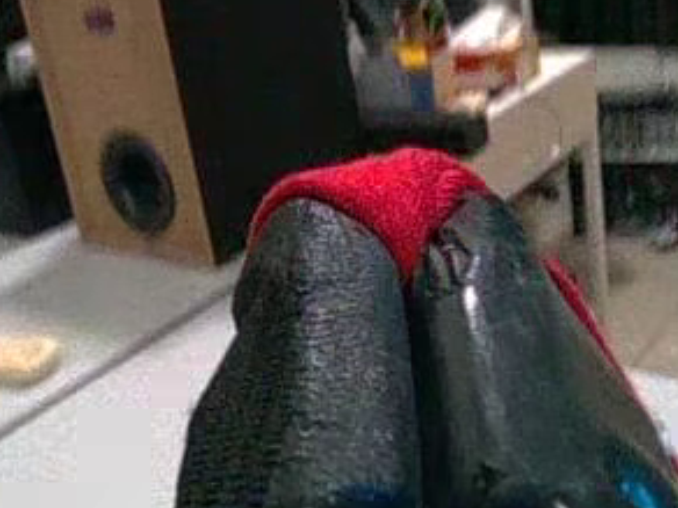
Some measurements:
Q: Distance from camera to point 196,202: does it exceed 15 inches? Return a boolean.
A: true
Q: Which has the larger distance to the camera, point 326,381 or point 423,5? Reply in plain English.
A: Point 423,5, by depth.
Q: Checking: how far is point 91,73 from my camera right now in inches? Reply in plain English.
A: I'd say 36.5 inches.
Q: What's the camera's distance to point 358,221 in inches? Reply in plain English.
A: 3.3 inches.
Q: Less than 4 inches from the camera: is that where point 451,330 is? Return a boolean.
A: true
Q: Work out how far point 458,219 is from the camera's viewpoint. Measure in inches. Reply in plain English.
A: It's roughly 3.3 inches from the lens.
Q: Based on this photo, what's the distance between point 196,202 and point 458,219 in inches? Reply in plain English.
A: My estimate is 32.9 inches.
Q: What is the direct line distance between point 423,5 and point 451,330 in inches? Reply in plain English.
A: ~47.7 inches
